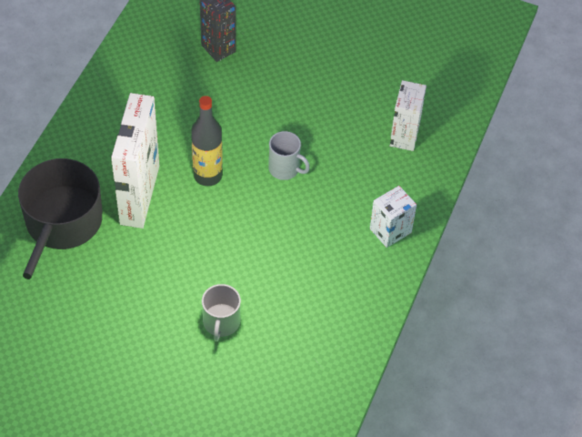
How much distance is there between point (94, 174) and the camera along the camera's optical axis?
11.343 ft

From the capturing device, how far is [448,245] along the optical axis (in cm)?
432.1

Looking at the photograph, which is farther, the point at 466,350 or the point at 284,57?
the point at 466,350

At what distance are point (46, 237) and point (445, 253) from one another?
143.1 cm

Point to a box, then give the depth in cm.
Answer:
(393, 216), 340.0 cm

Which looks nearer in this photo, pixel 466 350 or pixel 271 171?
pixel 271 171

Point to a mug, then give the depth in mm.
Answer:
(285,156), 3524 mm

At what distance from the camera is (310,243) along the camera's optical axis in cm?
349.8

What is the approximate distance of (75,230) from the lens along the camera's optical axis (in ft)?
11.199

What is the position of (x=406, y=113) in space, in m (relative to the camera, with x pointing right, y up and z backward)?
(0.293, 0.268, -3.554)

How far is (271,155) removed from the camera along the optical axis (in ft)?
11.650

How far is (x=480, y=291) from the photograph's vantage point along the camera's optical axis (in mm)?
4229

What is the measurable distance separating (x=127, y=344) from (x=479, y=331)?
126.2 centimetres

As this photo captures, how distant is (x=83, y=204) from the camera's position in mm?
3540

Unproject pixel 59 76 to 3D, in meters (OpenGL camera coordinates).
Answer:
(-0.773, 0.472, -4.656)

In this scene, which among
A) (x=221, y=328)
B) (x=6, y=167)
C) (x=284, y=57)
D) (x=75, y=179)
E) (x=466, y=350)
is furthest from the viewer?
(x=6, y=167)

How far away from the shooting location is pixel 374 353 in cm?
332.6

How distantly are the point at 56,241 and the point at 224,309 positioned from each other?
44.9cm

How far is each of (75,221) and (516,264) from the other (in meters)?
1.523
